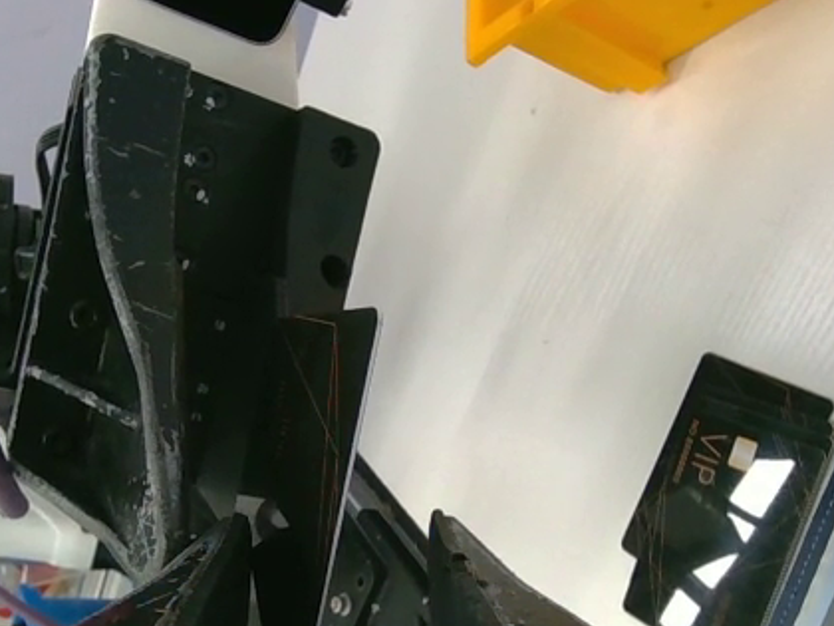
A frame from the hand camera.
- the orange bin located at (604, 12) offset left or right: Right 9.5 cm
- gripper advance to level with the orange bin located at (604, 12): 21.8 cm
